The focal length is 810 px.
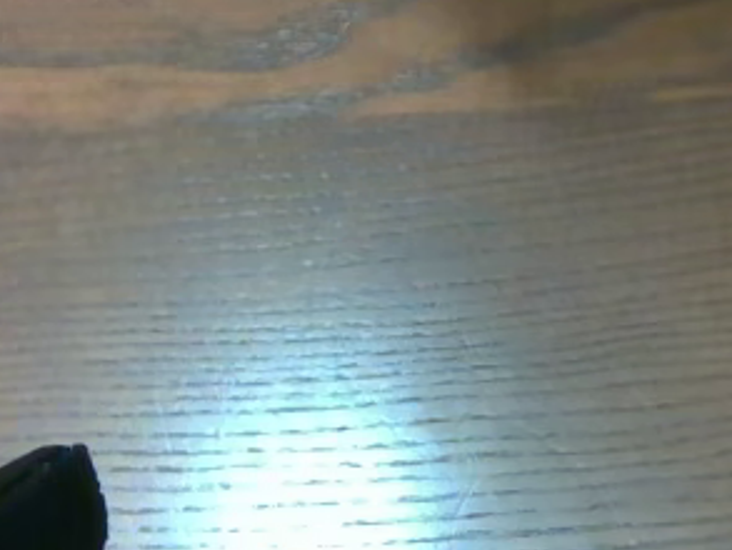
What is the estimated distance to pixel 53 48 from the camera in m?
0.220

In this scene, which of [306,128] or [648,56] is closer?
[648,56]

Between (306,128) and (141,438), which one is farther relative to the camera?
(141,438)

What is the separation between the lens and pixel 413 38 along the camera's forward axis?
0.199 meters

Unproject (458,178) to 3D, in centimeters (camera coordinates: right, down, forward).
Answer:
(2.4, -2.4, 20.3)

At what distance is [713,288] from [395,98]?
0.306 ft

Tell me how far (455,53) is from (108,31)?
0.296 feet

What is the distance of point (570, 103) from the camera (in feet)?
0.635

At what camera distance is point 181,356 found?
22.8 cm

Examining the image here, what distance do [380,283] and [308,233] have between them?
2.3 cm

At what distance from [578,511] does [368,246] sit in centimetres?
8.9

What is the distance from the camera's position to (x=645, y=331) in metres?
0.200

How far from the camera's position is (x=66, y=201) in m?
0.227

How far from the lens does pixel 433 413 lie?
216mm

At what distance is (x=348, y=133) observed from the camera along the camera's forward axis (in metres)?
0.207

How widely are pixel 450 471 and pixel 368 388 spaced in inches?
1.22

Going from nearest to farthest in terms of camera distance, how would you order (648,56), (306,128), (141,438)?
(648,56) < (306,128) < (141,438)

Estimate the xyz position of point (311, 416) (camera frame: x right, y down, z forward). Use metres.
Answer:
(-0.013, 0.037, 0.224)

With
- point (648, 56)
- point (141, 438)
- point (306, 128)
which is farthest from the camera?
point (141, 438)

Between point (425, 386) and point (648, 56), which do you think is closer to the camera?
point (648, 56)

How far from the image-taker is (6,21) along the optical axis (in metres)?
0.222

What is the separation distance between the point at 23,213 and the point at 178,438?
73 mm

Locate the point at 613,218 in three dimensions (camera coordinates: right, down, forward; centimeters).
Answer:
(6.2, -1.4, 19.7)
